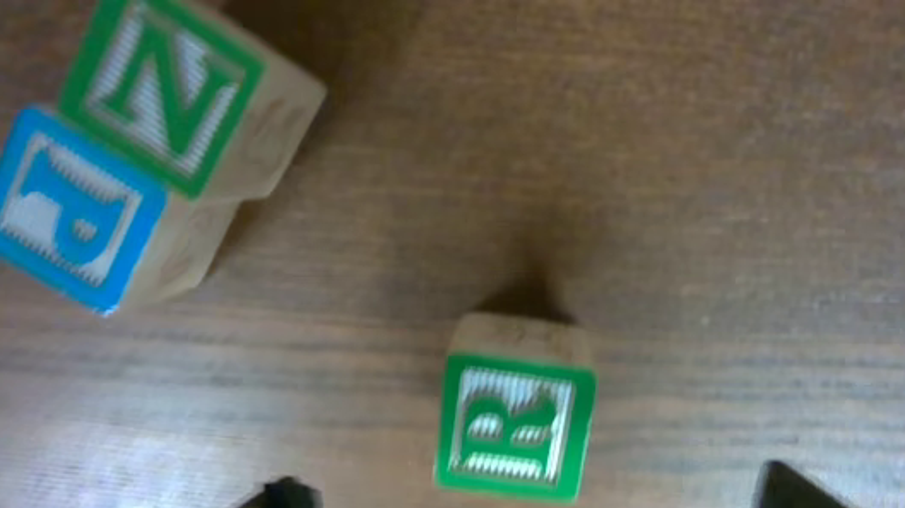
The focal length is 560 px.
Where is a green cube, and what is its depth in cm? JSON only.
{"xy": [519, 385], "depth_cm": 11.0}
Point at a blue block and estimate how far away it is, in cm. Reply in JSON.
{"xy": [74, 204], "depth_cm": 10.4}
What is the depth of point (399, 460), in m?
0.148
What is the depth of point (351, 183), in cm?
13.2
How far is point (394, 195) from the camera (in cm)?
13.2
